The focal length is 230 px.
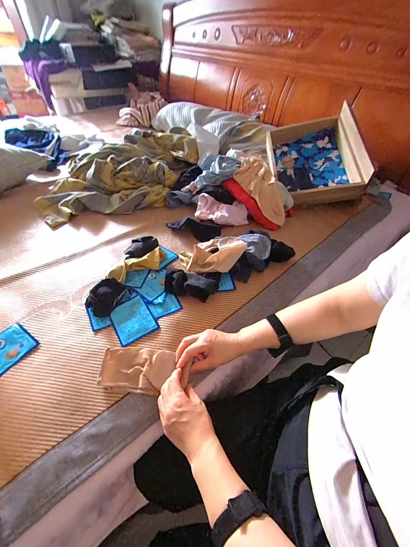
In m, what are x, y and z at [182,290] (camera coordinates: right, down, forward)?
(-0.057, 0.043, 0.569)

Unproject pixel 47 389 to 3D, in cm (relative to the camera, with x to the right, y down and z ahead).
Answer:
(-29.2, 21.5, 42.3)

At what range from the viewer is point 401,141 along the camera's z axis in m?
0.968

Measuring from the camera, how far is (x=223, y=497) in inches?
11.39

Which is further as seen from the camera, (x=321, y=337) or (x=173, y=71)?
(x=173, y=71)

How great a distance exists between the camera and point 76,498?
352mm

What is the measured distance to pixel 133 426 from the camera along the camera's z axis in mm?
408

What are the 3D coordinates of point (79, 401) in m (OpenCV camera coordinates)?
(-0.229, 0.234, 0.417)

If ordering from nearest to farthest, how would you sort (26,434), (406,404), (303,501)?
(406,404) → (303,501) → (26,434)

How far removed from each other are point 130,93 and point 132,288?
5.662ft

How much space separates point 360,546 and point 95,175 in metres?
1.044

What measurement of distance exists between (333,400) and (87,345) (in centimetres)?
46.6

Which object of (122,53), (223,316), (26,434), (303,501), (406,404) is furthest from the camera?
(122,53)

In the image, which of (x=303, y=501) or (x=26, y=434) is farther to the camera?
(x=26, y=434)

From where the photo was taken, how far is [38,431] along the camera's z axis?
1.247 feet

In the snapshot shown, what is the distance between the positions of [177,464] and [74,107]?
2.792m

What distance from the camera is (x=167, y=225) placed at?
2.472 feet

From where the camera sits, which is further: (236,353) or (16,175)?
(16,175)

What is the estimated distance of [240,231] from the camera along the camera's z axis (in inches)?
30.01

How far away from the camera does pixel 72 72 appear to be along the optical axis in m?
1.532

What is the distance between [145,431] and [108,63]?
222.0 centimetres

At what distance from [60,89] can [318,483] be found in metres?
2.305

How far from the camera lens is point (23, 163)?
2.710 ft
